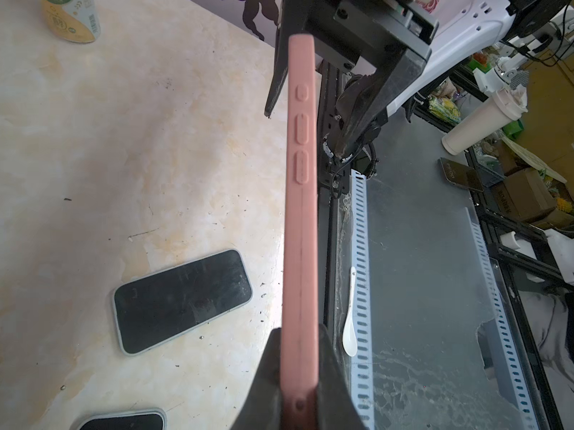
Prompt: Can you tell if the spot at (329, 45) is closer to the camera than the spot at (226, 324)?
Response: yep

Prompt: in the picture how much farther away the spot at (198, 81) is than the spot at (250, 317)
[m] Round it.
Response: 0.13 m

Prompt: how far is the spot at (198, 81) from the spot at (27, 146) in real life
[m] Round it.
Response: 0.27 m

Prompt: the spot at (412, 19) or the spot at (243, 326) nearer to camera
Response: the spot at (412, 19)

Prompt: In the actual world, the spot at (250, 317) is how far from the spot at (329, 45) (m)? Round it.
Response: 0.31 m

